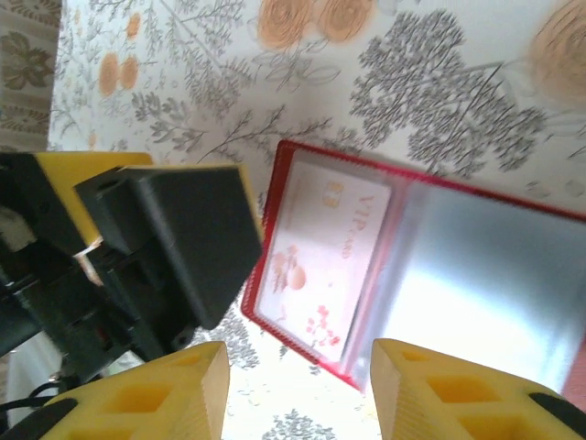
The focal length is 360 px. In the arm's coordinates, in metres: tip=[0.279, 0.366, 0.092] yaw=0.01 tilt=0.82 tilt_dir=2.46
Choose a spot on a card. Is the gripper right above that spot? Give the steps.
Card: at (332, 210)
Spot straight below the gripper: (414, 307)
Offset right in the picture ≈ -0.040 m
Offset up in the picture ≈ 0.044 m
Picture right, in the arm's axes = (cos(yaw), sin(yaw)) = (cos(0.01), sin(0.01)) = (1.000, 0.010)
Picture up, in the arm's axes = (-sin(yaw), cos(yaw)) = (-0.010, 1.000)
Move = offset right × picture right + offset up × picture up = -0.040 × (1.000, 0.010) + 0.044 × (-0.010, 1.000) = (-0.040, 0.044) m
Goal = tip + move = (0.279, 0.366) + (-0.040, 0.044) = (0.239, 0.410) m
Length of the move = √((-0.040)² + 0.044²) = 0.059 m
Lined up (within 0.02 m)? 0.059 ≥ 0.02, so no
